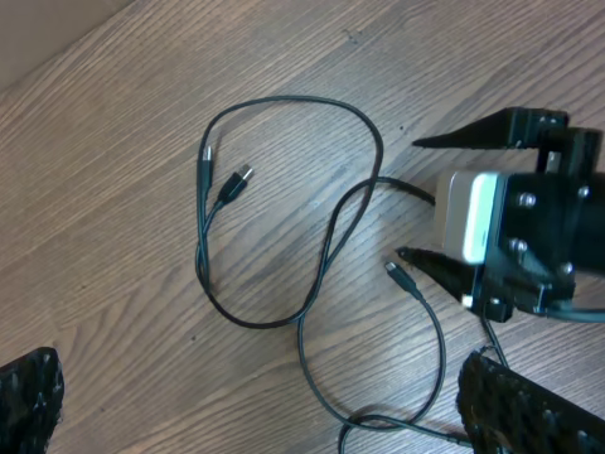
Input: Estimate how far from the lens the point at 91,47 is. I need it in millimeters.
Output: 397mm
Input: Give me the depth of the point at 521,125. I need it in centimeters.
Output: 23.0cm
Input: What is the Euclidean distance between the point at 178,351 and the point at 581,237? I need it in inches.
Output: 12.5in
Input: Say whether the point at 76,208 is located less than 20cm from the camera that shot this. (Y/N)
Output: N
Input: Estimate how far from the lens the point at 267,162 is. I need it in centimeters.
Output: 37.9cm
